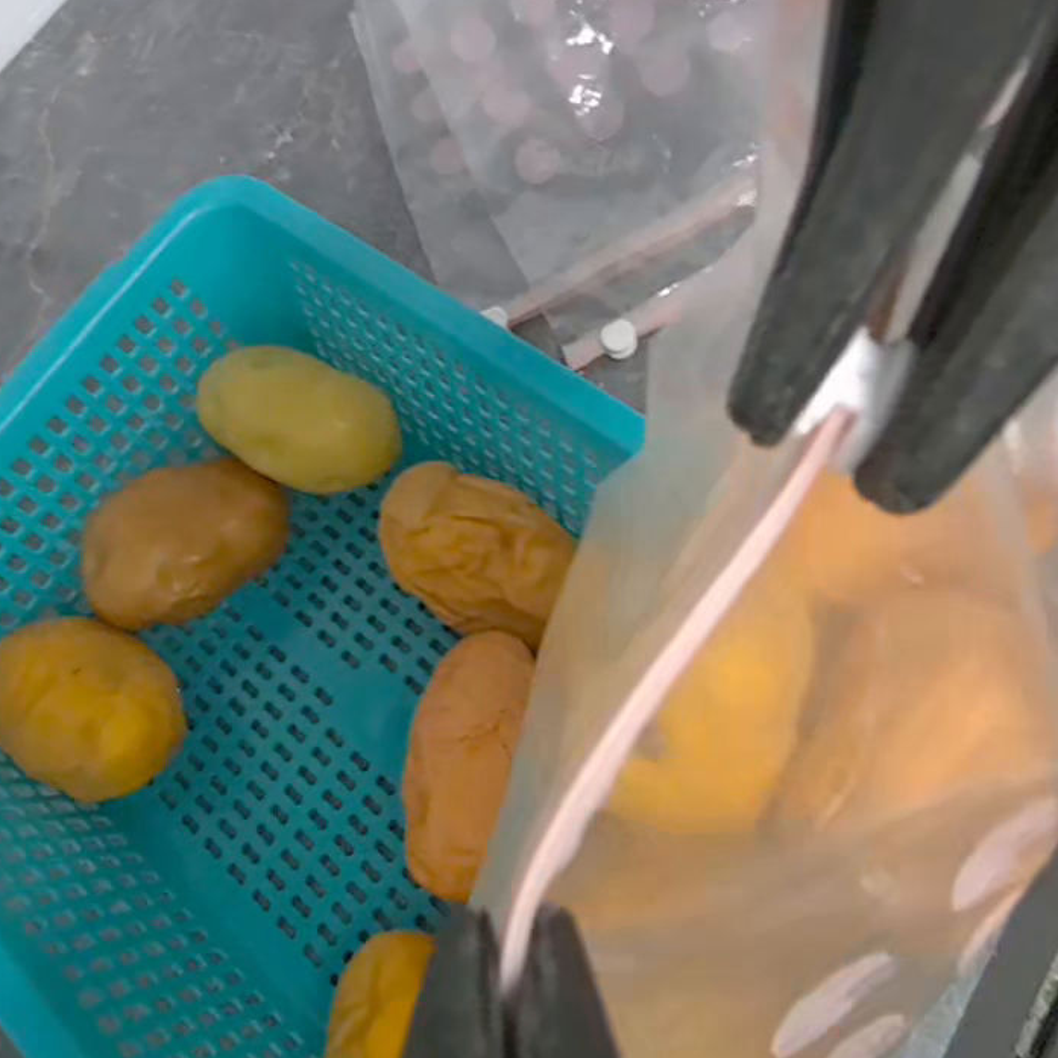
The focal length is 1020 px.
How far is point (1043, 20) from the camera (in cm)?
8.7
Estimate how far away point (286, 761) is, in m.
0.437
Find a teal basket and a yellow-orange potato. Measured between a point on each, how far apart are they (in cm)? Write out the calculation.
Teal basket: pixel (152, 928), depth ≈ 38.4 cm
Yellow-orange potato: pixel (193, 530), depth ≈ 42.6 cm
Gap in the image plane ≈ 13.5 cm
Depth gap = 42.6 - 38.4 = 4.2 cm
Straight-line distance = √(gap in the image plane² + depth gap²) = √(13.5² + 4.2²) = 14.1 cm
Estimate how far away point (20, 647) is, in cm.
41.3
